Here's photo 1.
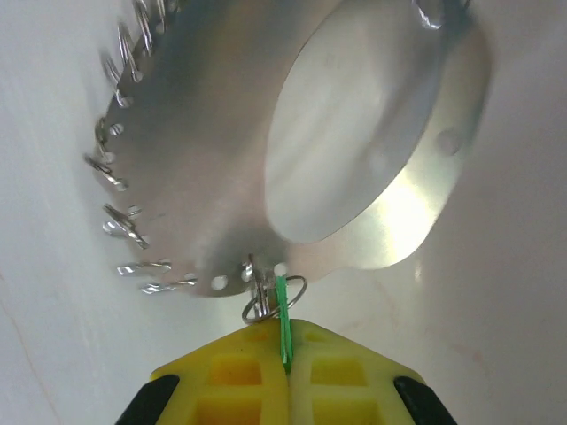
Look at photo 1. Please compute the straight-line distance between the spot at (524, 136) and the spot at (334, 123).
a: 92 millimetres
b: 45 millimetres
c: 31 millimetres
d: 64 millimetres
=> a
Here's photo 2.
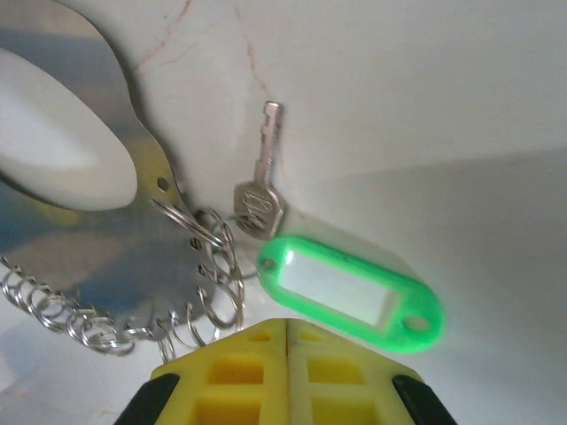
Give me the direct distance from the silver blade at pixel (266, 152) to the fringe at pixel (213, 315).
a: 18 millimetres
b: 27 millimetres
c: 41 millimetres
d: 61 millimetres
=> d
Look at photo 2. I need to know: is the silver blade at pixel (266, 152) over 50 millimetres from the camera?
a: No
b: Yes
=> b
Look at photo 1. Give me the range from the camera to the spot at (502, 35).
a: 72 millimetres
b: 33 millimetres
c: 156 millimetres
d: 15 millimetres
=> c
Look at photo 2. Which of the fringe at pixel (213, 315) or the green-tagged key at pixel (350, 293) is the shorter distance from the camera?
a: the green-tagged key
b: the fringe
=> a
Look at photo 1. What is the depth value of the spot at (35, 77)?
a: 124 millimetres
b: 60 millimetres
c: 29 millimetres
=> a
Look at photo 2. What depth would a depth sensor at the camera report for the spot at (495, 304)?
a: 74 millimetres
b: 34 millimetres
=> a
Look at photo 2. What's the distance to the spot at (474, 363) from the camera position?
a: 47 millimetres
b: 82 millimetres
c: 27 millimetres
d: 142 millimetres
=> b
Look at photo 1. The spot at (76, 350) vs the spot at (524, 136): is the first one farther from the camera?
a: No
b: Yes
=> a
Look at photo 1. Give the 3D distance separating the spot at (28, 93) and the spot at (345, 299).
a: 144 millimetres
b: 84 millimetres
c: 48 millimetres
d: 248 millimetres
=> a
